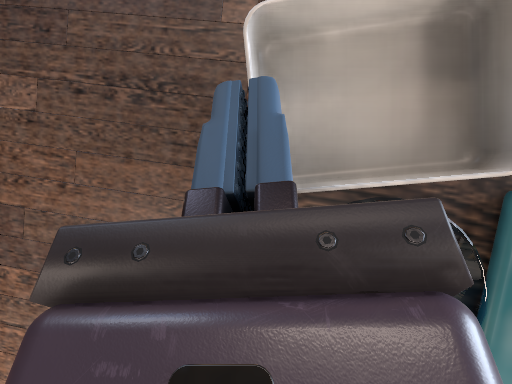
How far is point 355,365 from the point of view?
0.050 metres

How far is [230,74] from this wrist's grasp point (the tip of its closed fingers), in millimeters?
909

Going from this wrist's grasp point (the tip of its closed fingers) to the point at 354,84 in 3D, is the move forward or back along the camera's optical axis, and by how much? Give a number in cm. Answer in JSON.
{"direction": "forward", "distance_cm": 3.0}

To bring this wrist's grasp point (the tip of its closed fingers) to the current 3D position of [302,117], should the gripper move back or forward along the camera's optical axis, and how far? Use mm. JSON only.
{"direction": "forward", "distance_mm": 35}

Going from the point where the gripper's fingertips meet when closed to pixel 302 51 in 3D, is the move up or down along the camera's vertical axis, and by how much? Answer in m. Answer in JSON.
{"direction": "up", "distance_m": 0.043}

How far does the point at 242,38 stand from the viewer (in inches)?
37.24

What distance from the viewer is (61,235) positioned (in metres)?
0.076

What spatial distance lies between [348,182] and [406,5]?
0.289 ft

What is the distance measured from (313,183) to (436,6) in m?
0.104

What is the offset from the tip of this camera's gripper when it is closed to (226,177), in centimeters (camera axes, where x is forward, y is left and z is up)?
(-4.1, 0.7, -2.9)

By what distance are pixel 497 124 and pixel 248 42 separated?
0.122m

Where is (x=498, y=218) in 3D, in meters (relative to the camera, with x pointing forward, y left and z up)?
(0.213, -0.177, -0.019)

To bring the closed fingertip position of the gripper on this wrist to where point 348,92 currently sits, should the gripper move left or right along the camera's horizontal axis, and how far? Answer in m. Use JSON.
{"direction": "right", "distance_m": 0.051}

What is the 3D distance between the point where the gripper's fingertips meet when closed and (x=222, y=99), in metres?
0.024

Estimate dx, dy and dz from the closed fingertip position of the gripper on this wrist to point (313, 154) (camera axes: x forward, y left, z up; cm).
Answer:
(3.6, -3.3, -1.2)

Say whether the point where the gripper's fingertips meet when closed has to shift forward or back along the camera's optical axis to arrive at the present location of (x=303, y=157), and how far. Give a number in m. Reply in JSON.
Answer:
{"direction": "forward", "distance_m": 0.037}

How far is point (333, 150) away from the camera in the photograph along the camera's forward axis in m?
0.161

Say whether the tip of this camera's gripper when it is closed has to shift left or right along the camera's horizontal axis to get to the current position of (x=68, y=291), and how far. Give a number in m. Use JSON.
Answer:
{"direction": "left", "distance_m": 0.041}

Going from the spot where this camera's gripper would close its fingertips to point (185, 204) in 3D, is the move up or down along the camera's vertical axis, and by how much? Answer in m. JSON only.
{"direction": "down", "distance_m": 0.037}

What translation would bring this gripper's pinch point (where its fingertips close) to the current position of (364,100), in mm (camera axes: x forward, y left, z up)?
(30, -59, 16)
